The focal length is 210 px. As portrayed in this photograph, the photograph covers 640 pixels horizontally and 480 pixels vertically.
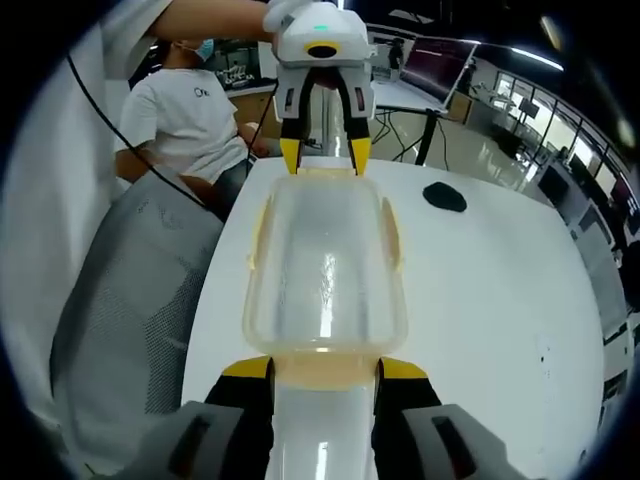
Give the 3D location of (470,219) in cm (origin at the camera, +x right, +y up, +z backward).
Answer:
(31.9, 7.7, -36.3)

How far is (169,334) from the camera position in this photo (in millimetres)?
237

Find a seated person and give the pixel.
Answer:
[185,110]

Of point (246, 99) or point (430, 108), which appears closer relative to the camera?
point (430, 108)

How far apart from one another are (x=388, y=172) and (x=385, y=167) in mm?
22

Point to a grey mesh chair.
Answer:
(140, 290)

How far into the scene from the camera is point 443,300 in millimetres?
268

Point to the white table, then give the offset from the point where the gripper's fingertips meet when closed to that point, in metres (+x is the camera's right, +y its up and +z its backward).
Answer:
(499, 301), offset (0.297, -0.024, -0.132)

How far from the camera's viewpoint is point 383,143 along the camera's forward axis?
204.3cm

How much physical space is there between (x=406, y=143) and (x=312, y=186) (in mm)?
2489

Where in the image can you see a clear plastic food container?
[326, 265]

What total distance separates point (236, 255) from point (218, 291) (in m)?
0.065

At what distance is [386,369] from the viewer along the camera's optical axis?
0.295ft

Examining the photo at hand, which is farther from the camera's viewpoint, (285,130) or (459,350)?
(459,350)

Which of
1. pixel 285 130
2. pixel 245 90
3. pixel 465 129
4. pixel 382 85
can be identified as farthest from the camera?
pixel 465 129

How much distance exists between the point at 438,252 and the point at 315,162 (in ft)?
1.078

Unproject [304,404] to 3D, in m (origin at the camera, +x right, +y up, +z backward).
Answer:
(-0.019, -0.171, -0.198)

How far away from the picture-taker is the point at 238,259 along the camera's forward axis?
0.307m

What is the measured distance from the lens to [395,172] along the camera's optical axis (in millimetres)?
438

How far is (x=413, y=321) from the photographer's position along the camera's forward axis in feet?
0.829

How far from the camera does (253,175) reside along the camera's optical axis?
1.412 feet
